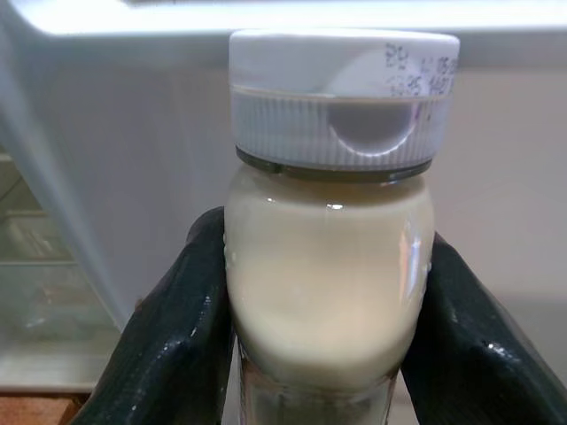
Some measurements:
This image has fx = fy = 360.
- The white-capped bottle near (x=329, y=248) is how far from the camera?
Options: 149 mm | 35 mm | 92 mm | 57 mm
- 57 mm
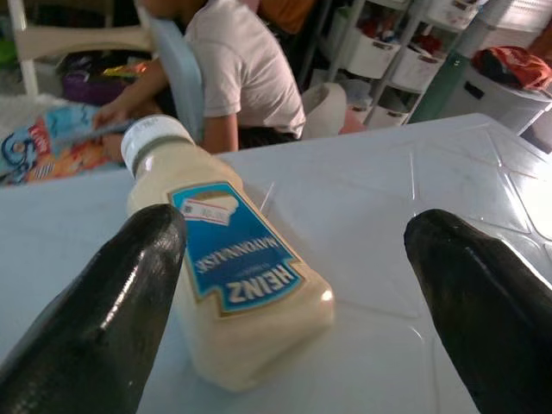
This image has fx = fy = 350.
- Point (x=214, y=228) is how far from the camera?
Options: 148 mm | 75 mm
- 148 mm
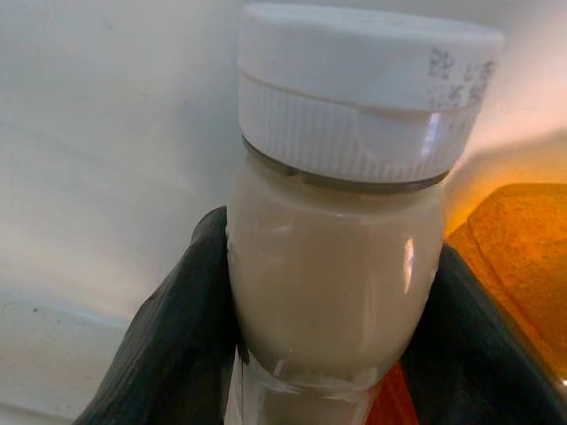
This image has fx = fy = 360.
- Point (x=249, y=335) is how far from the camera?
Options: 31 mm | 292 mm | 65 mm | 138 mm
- 65 mm
